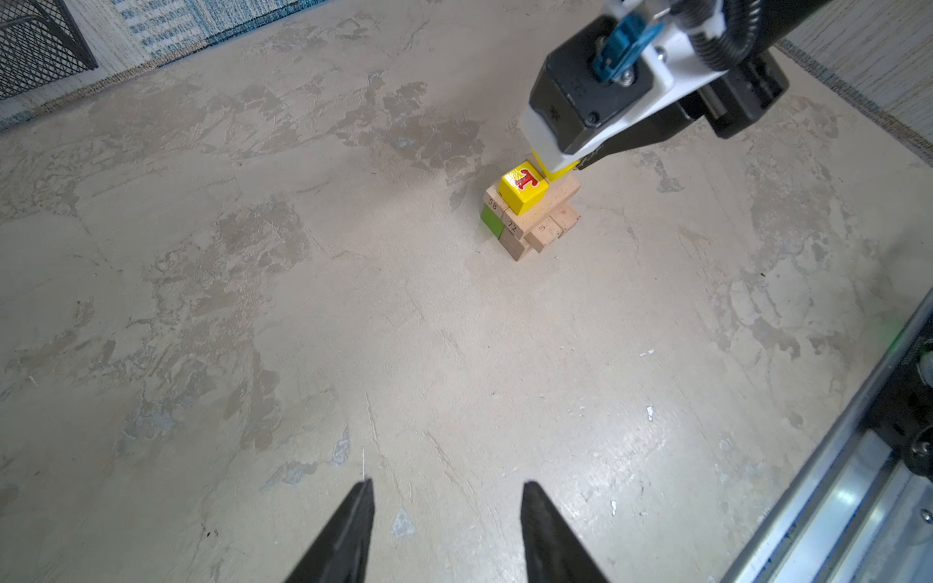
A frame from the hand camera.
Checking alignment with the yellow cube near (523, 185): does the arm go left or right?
right
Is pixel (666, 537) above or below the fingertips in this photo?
below
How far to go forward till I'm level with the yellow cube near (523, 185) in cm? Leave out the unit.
20.8
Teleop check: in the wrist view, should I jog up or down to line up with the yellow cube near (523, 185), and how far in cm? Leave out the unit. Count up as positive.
3.4
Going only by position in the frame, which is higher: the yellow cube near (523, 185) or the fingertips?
the yellow cube near (523, 185)
